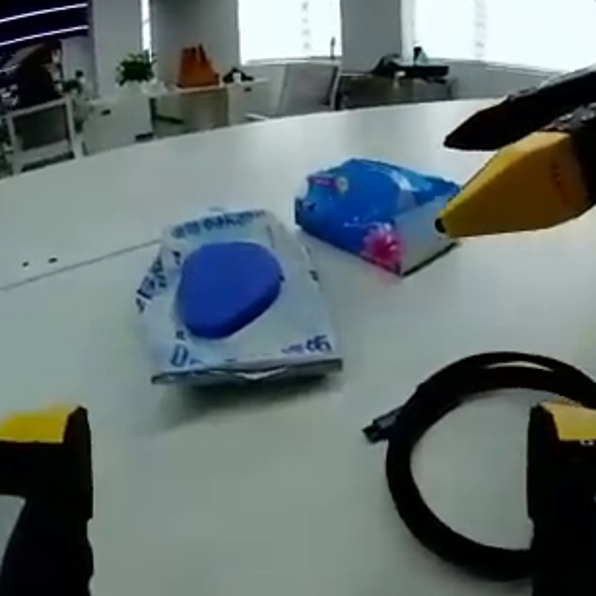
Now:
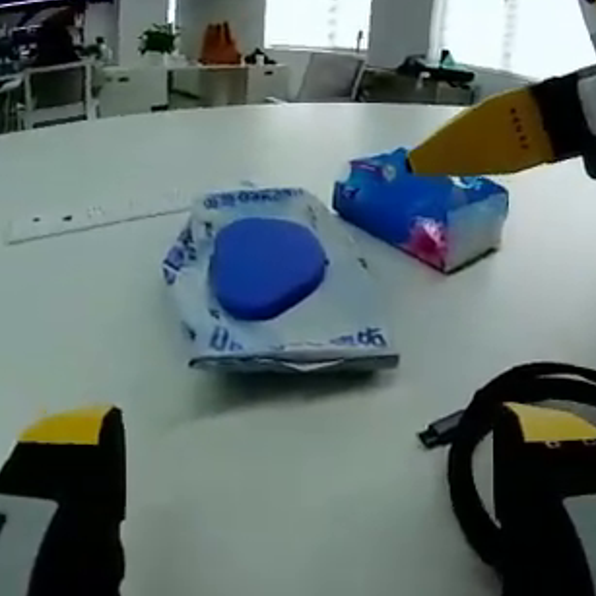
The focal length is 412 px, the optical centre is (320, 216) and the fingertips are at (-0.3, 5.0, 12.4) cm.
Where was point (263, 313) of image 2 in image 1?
[223, 330]
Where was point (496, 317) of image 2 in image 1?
[446, 313]
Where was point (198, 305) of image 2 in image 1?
[167, 328]
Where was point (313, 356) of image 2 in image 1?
[261, 365]
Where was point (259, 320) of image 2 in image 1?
[220, 337]
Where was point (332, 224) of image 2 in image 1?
[290, 240]
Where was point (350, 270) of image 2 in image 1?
[302, 283]
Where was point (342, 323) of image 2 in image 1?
[292, 333]
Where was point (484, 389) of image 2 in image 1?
[426, 382]
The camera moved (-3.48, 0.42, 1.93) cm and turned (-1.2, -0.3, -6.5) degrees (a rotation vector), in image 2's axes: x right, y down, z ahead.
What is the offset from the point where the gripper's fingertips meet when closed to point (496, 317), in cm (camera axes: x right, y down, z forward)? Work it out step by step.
Match in image 1: (446, 313)
Lens distortion: too large to triangulate
Depth ≈ 25.5 cm
Right of the camera ≈ 11.9 cm
Down from the camera ≈ 6.9 cm
Offset = (right, down, depth) − fingertips = (11.9, 6.9, 25.5) − (-0.3, 5.0, 12.4) = (12.2, 1.9, 13.1) cm
Between the fingers? no
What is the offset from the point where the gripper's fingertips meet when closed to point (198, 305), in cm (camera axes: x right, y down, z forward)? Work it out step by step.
Match in image 1: (167, 328)
Lens distortion: too large to triangulate
Depth ≈ 23.3 cm
Right of the camera ≈ -7.2 cm
Down from the camera ≈ 5.3 cm
Offset = (right, down, depth) − fingertips = (-7.2, 5.3, 23.3) − (-0.3, 5.0, 12.4) = (-6.9, 0.3, 10.9) cm
Between the fingers? no
